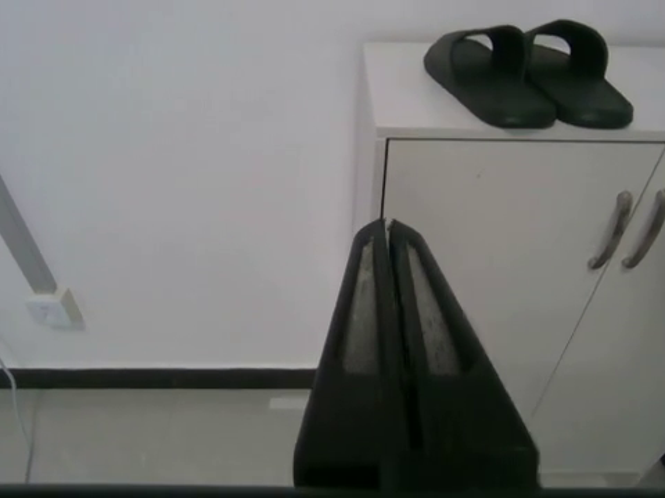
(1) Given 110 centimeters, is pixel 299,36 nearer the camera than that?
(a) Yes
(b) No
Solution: (a)
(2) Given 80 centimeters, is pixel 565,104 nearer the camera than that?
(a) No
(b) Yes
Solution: (b)
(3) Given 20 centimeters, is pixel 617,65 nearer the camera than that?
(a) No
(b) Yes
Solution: (a)
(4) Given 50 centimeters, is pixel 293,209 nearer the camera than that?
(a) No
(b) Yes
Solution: (a)
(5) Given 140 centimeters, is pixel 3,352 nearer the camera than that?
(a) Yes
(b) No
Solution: (a)
